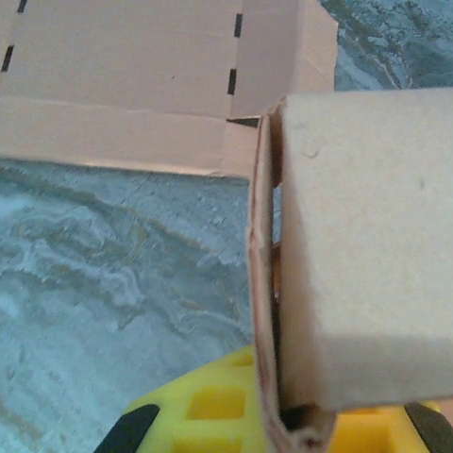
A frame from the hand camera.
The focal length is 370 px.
What lateral and vertical jog brings the TCP onto the line toward the blank @ <119, 75>?
Left by 105 millimeters, then up by 57 millimeters
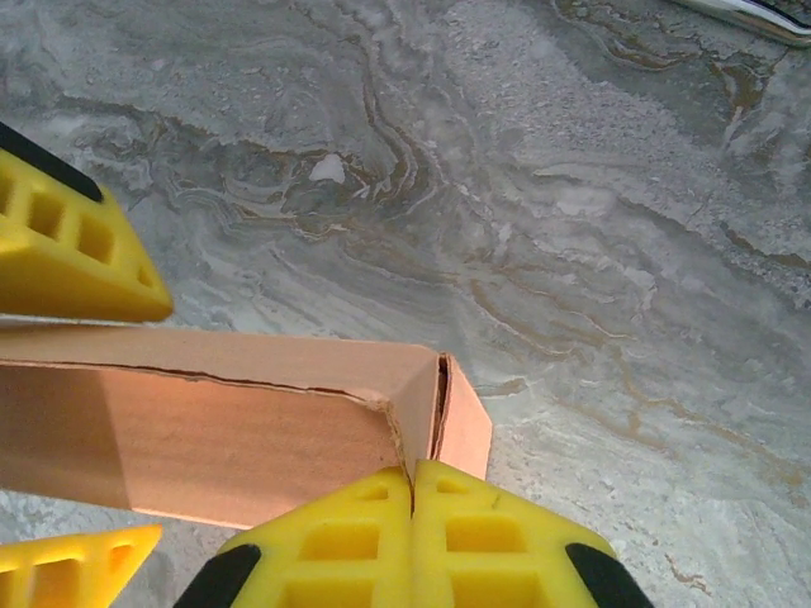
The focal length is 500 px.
What lateral and vertical jog brings the TCP onto the line toward the paper box @ <228, 431>?
Left by 39 millimeters, then up by 3 millimeters
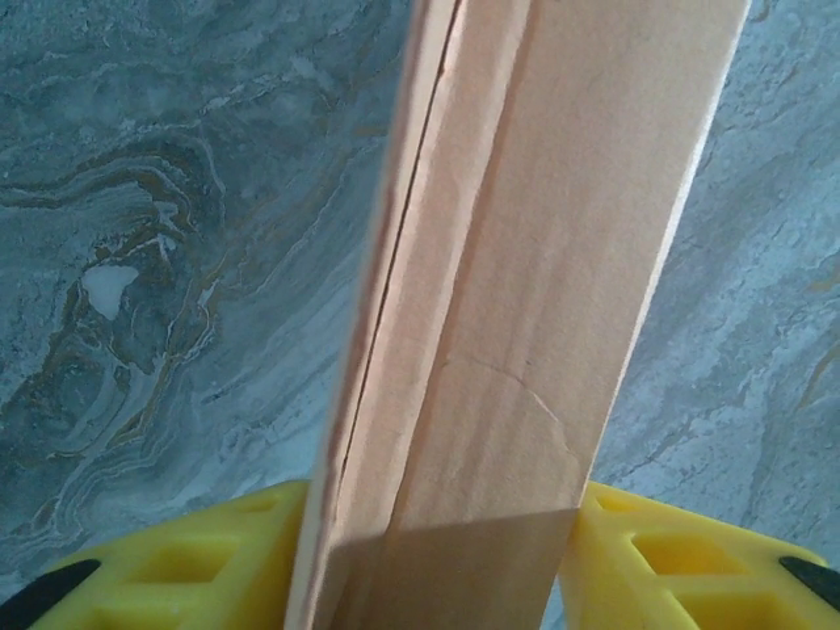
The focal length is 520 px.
What lateral and vertical jog brings the TCP onto the line toward the box @ <526, 302>?
Right by 12 millimeters, then up by 44 millimeters
